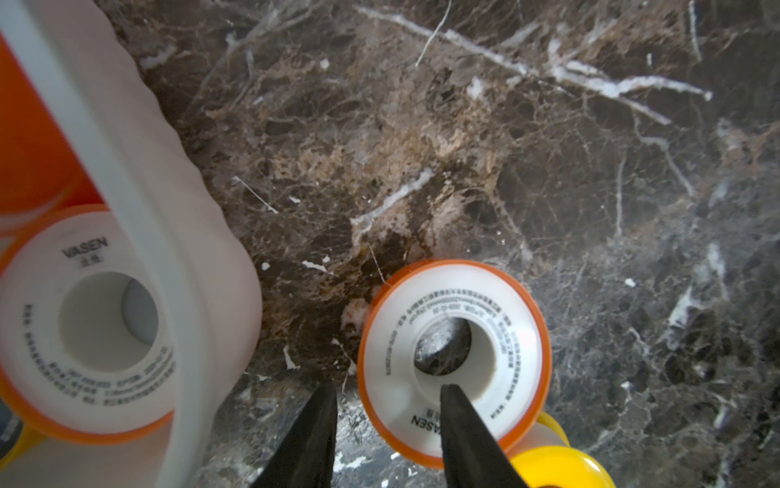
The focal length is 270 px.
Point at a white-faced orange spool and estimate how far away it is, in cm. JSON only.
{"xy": [432, 292], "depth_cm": 10.0}
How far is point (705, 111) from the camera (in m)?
0.13
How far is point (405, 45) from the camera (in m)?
0.12
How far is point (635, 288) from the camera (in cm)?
13.2
